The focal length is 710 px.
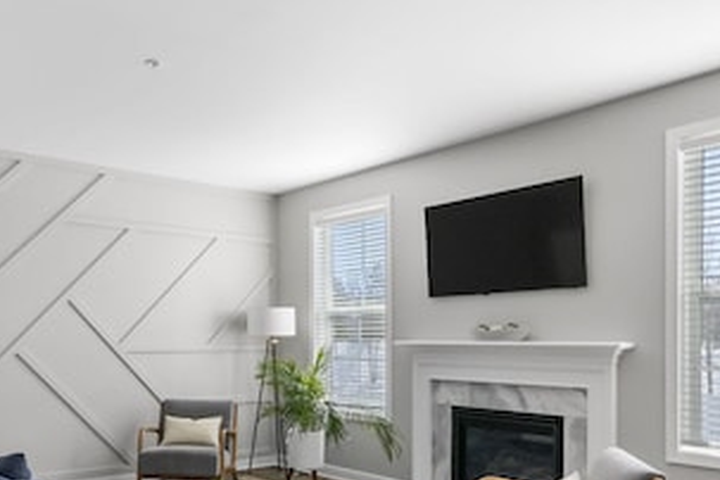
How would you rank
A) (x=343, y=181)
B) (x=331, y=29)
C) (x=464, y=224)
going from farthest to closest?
(x=343, y=181)
(x=464, y=224)
(x=331, y=29)

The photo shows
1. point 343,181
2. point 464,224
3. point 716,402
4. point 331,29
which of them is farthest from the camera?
point 343,181

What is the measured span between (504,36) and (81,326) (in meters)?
3.64

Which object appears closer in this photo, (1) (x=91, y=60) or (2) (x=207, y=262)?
(1) (x=91, y=60)

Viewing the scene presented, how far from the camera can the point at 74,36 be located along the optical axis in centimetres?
330

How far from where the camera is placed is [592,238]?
4613mm

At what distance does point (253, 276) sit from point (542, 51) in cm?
353

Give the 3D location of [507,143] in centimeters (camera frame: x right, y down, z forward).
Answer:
(96, -62, 512)

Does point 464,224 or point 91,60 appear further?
point 464,224

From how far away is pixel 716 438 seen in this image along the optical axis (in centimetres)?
407

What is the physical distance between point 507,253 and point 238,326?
8.43 ft

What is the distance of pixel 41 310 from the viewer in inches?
198

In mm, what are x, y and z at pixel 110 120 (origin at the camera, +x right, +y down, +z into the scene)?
(-1601, -761, 4449)

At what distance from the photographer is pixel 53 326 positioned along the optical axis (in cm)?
508

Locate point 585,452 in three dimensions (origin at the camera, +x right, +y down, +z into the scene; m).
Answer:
(1.33, 1.30, 4.40)

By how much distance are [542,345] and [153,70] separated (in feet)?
9.23

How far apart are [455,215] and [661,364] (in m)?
1.73

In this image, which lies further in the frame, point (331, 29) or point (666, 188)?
point (666, 188)

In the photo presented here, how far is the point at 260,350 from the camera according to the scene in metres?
6.51

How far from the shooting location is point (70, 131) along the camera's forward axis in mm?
4630

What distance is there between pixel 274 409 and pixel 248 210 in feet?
6.30

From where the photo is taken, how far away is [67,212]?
5259 mm

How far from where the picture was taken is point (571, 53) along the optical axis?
384cm
